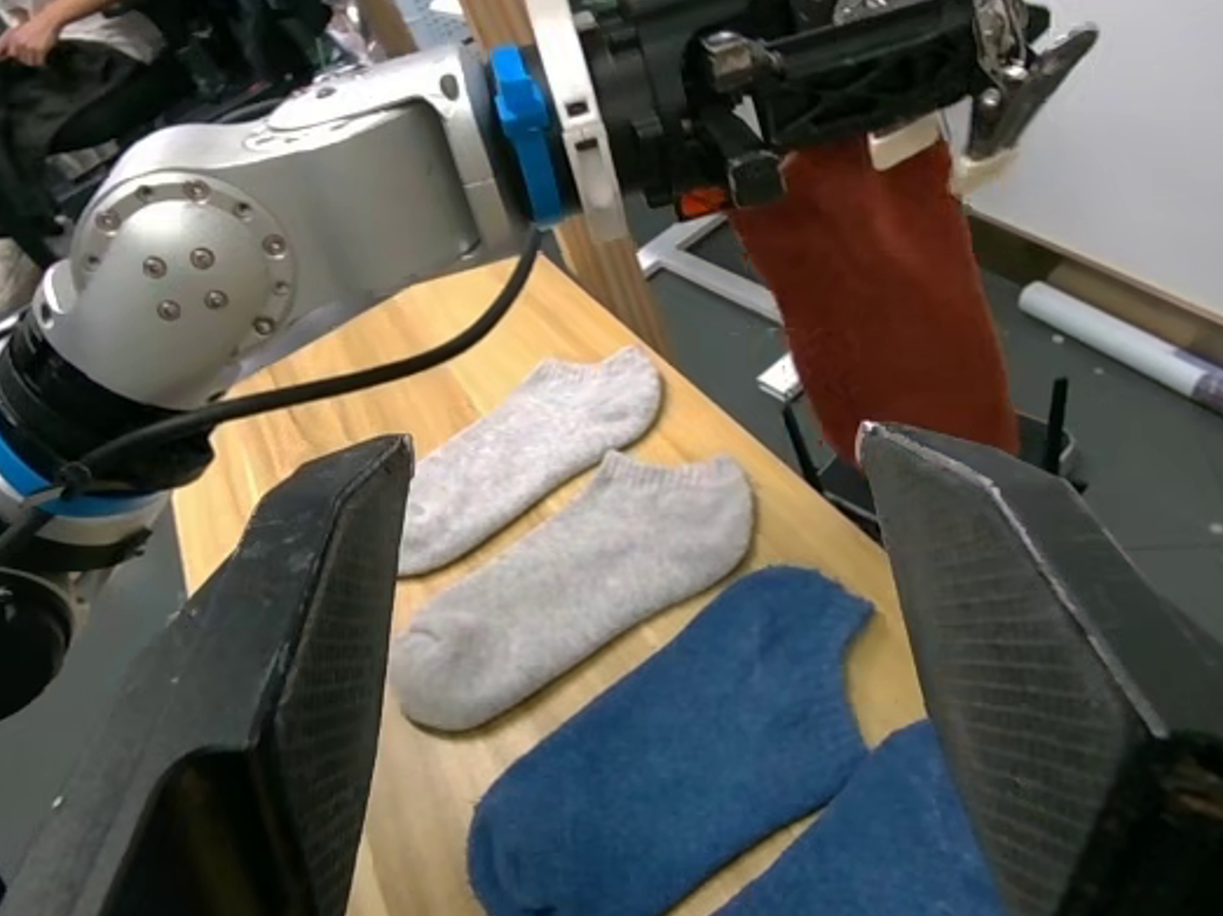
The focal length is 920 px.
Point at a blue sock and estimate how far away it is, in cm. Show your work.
Location: (729, 734)
Edge pixels: (617, 685), (748, 844)
Apparent size = √((748 − 617)² + (844 − 685)²) = 206 px
True size ≈ 7.6 cm
Depth = focal length × true size / apparent size = 920 × 7.6 / 206 = 33.9 cm
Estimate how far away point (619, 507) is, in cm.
43.3
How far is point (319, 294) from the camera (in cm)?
23.0
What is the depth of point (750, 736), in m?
0.331
